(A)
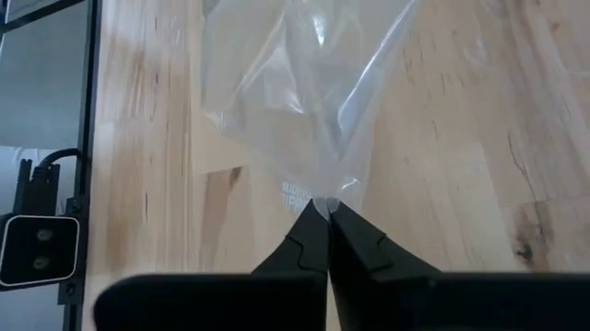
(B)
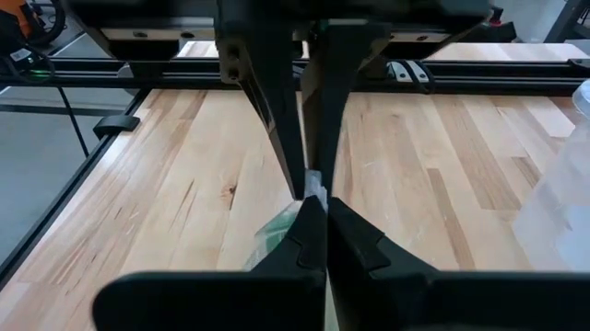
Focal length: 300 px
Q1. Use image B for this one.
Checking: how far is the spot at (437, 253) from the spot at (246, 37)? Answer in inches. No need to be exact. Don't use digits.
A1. Ten inches

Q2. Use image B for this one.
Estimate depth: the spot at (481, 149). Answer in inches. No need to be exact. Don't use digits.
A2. Fifteen inches

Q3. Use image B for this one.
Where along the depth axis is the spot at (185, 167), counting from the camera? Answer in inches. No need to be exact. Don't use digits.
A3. Fourteen inches

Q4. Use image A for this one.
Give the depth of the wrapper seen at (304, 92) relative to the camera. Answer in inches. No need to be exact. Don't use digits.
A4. Seven inches

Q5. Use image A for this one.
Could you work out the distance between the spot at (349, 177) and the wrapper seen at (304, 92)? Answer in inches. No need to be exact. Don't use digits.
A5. Two inches

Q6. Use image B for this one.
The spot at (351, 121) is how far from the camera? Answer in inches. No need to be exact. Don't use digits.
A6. Seventeen inches

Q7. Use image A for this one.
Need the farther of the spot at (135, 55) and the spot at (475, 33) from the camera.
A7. The spot at (135, 55)

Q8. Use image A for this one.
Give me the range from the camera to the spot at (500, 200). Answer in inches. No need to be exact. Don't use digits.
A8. Six inches

